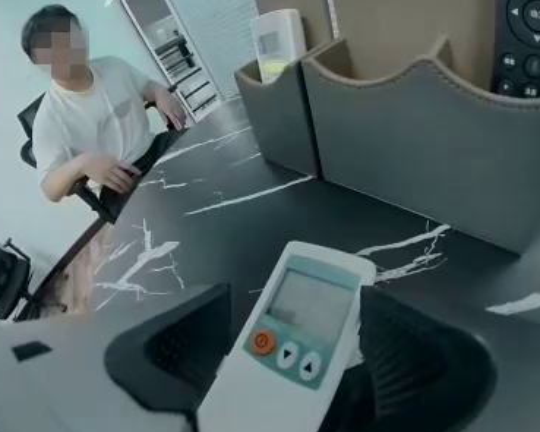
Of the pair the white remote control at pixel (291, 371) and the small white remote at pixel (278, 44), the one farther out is the small white remote.
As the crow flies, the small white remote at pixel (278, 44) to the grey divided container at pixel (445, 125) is 146 millimeters.
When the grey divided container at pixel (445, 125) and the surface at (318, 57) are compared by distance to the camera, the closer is the grey divided container at pixel (445, 125).
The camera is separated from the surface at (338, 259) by 122 millimeters.
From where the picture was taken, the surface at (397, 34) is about 99 millimeters away.
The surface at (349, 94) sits 111 millimeters from the camera.
